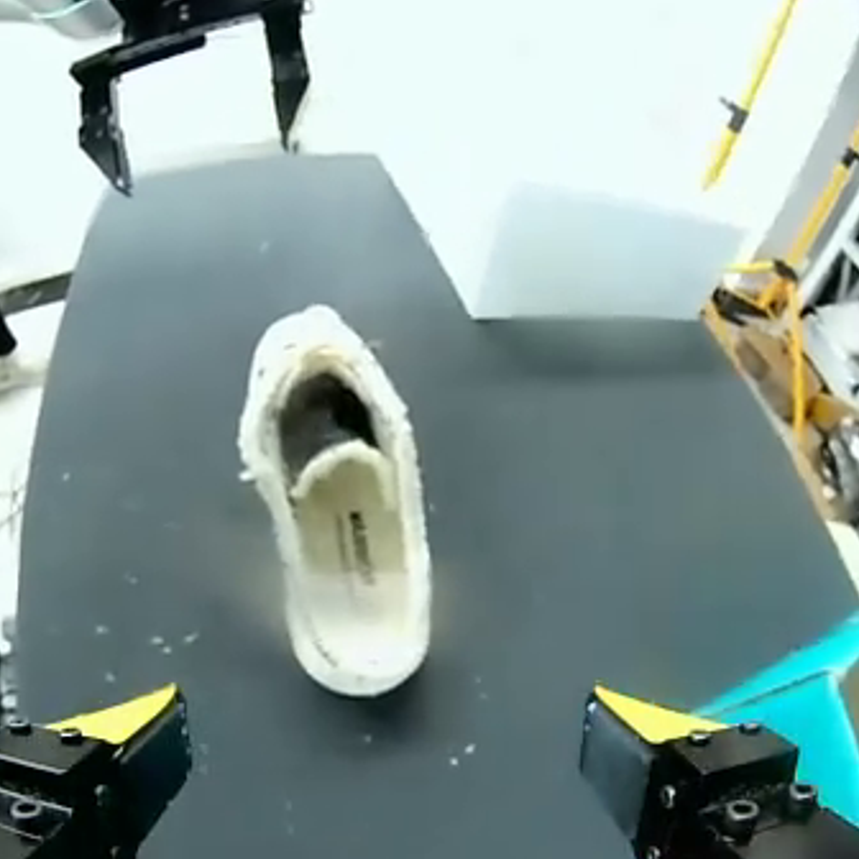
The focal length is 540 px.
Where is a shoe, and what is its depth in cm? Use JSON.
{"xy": [336, 507], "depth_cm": 32.0}
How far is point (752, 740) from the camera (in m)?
0.067
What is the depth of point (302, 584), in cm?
27.9
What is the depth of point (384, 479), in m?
0.283
